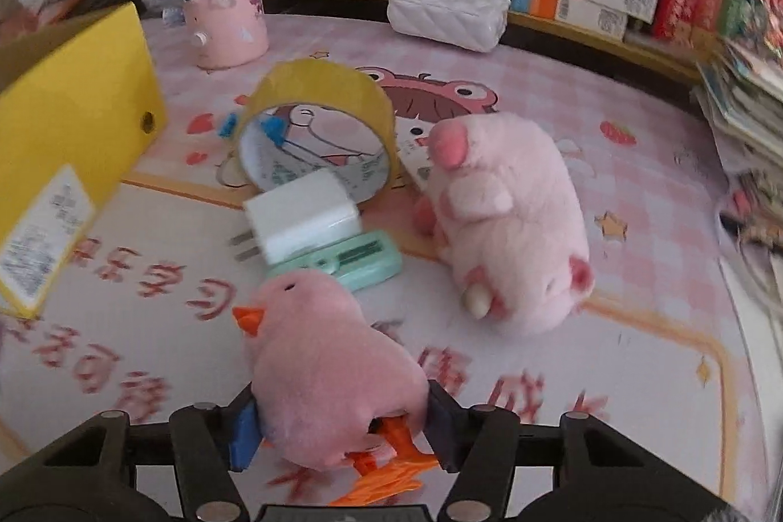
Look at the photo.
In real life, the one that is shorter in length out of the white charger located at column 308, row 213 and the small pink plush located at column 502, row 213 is the white charger.
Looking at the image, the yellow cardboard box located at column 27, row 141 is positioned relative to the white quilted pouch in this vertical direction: down.
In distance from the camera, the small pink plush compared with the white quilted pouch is closer.
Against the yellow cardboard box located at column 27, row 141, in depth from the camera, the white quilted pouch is farther.
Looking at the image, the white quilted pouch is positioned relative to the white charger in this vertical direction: up.
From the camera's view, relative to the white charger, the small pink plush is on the right.
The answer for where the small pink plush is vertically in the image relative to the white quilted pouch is down.
